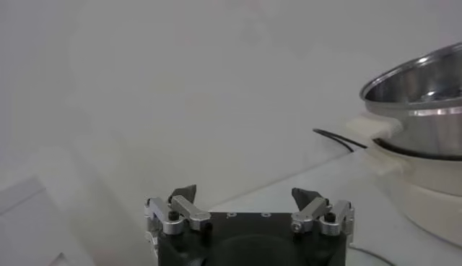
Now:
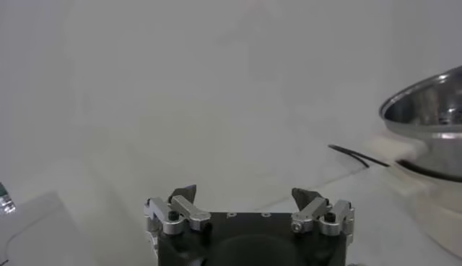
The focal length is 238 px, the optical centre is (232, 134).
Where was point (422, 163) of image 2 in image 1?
[398, 142]
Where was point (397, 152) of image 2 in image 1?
[374, 131]
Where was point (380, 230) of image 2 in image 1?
[359, 211]
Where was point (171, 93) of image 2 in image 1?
[155, 76]
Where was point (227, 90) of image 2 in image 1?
[211, 74]
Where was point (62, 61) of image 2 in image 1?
[39, 41]
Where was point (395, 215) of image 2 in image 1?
[375, 196]
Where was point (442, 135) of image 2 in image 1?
[418, 113]
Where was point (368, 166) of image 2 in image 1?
[353, 151]
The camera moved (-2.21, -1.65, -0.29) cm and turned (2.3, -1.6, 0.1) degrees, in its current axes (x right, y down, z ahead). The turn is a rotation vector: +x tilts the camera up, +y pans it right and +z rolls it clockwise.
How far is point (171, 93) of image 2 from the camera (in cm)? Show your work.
Match in image 1: (155, 76)
Lens distortion: small
With the camera's turn undone = (155, 76) rotated by (-2.3, 1.6, -0.1) degrees = (163, 87)
Disparity in x = 163 - 171 = -8 px, too small to triangulate
Depth by eye ~ 63.2 cm
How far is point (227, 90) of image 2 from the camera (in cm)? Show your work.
Match in image 1: (211, 74)
Lens distortion: small
With the camera's turn undone = (211, 74) rotated by (-2.3, 1.6, -0.1) degrees = (218, 84)
Disparity in x = 218 - 227 = -9 px, too small to triangulate
Depth by eye ~ 63.3 cm
